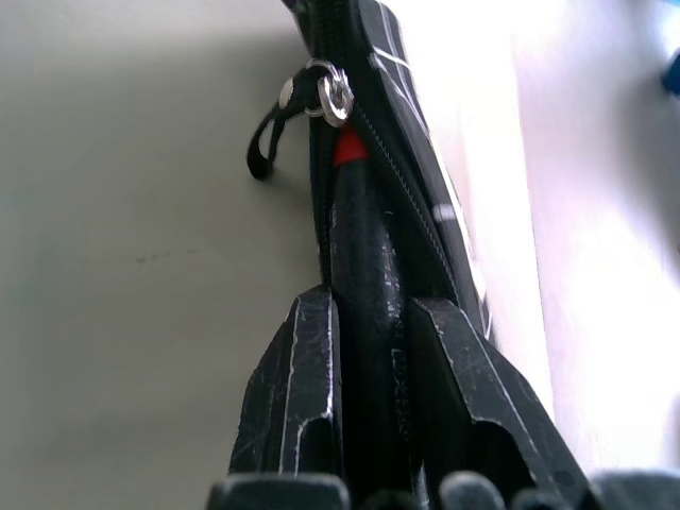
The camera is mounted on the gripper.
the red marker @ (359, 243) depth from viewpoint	9.6 centimeters
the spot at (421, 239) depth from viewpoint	9.9 centimeters
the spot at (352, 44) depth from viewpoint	10.7 centimeters
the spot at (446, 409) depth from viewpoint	6.2 centimeters
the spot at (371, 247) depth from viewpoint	9.5 centimeters
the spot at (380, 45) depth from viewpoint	11.0 centimeters
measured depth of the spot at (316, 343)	6.9 centimeters
